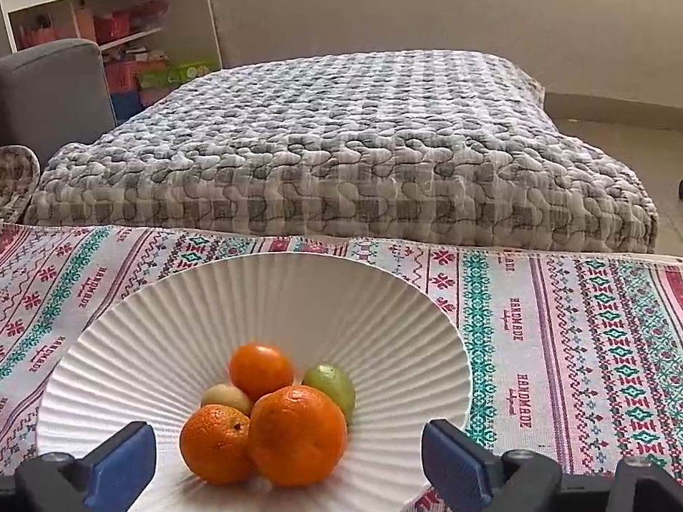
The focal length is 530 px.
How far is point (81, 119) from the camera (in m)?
0.612
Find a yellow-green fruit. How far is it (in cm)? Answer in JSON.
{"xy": [230, 395], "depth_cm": 25.7}
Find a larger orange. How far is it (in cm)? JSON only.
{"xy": [298, 434], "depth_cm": 20.5}
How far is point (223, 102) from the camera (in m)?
0.604
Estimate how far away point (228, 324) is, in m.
0.312
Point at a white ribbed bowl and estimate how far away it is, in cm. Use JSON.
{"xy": [147, 360], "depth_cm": 29.2}
